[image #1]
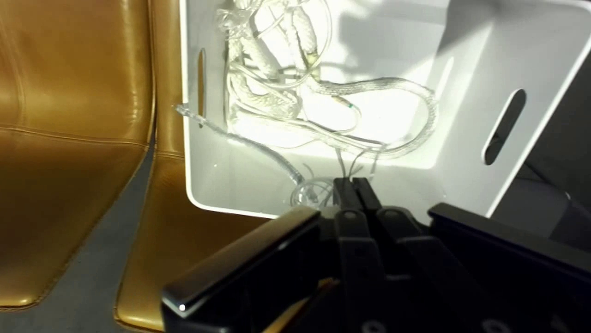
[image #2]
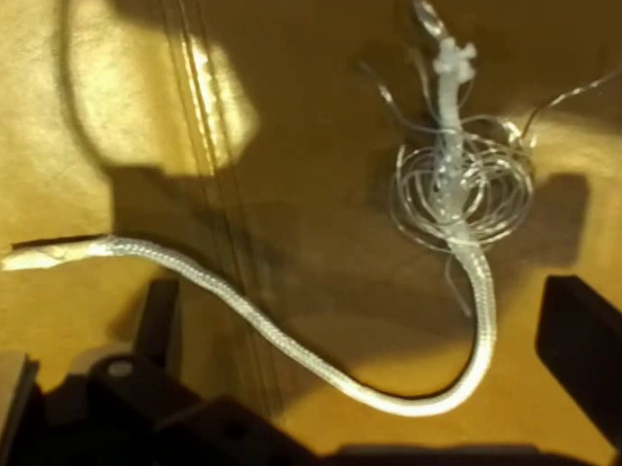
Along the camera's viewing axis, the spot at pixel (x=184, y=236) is twenty-three centimetres out.
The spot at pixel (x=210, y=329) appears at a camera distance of twenty-four centimetres.
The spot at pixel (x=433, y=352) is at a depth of twenty-four centimetres.
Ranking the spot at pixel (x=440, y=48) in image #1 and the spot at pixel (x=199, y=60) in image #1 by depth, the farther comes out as the spot at pixel (x=440, y=48) in image #1.
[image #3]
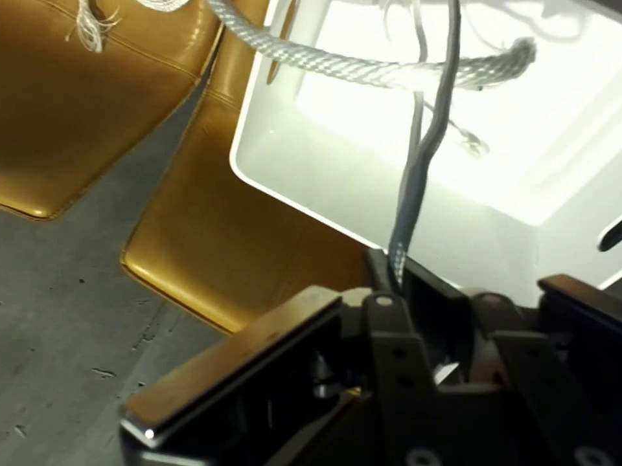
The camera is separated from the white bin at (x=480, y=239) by fifty-seven centimetres.
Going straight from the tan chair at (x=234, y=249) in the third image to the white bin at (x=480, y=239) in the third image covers twenty-nine centimetres.
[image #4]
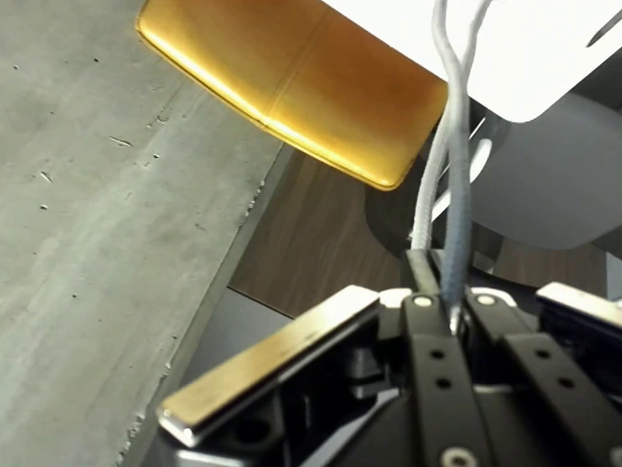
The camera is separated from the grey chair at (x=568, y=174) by one hundred eight centimetres.
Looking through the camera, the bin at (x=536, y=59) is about fifty-nine centimetres away.
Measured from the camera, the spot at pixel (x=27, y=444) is forty-four centimetres away.
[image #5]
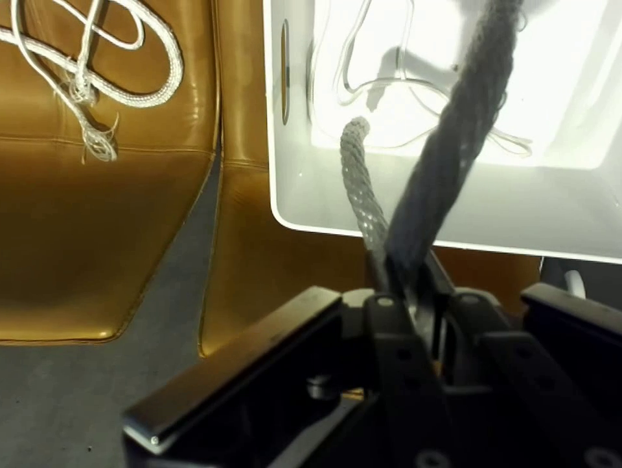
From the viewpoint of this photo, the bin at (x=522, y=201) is fifty-three centimetres away.
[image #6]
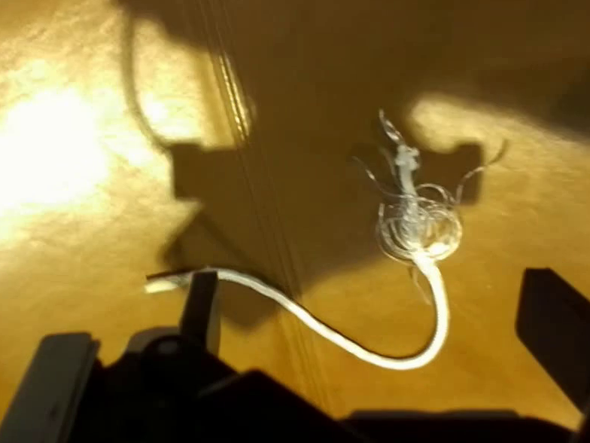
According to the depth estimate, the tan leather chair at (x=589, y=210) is thirty-one centimetres from the camera.
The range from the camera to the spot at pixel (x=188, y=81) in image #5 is fifty-six centimetres.
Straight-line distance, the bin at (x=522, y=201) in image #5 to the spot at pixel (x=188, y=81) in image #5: forty-one centimetres.
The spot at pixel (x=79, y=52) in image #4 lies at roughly sixty-three centimetres from the camera.
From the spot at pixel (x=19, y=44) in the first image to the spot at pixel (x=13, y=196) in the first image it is twenty-one centimetres.
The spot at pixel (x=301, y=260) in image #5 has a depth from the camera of fifty-five centimetres.
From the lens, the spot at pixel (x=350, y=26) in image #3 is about fifty-two centimetres away.
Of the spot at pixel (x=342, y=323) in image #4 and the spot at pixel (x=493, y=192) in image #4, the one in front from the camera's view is the spot at pixel (x=342, y=323) in image #4.
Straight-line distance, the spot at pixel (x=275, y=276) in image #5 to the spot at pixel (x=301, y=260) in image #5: four centimetres.
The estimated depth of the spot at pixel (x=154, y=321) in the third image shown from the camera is sixty centimetres.
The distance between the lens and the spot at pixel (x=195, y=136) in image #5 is fifty-nine centimetres.
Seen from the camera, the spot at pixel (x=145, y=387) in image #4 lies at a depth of forty-nine centimetres.
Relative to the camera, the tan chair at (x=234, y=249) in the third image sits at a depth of fifty-five centimetres.
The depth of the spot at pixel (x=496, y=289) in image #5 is fifty-two centimetres.
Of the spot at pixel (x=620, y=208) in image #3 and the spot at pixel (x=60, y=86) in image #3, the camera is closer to the spot at pixel (x=620, y=208) in image #3.
